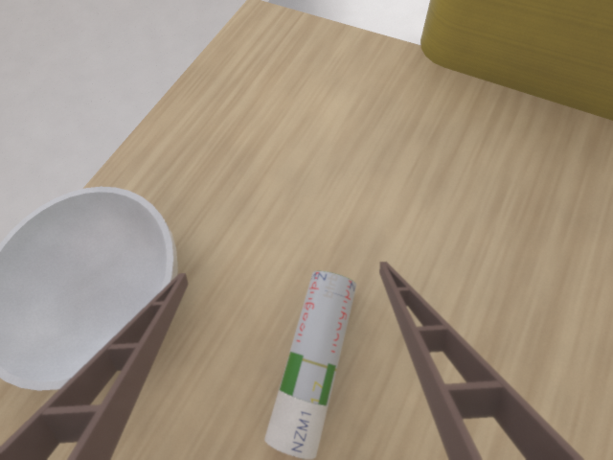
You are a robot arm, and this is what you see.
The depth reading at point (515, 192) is 6.8 inches.
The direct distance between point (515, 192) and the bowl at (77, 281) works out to 9.2 inches.
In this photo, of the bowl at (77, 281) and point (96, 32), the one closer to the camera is the bowl at (77, 281).
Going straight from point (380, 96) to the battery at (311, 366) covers 6.4 inches.
